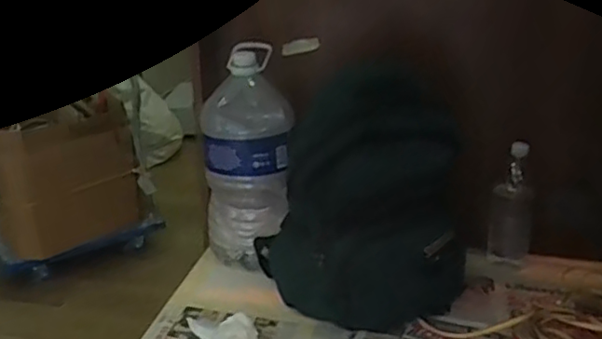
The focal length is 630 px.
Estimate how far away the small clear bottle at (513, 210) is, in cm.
124.8
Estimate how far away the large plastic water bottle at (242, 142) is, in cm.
121.8
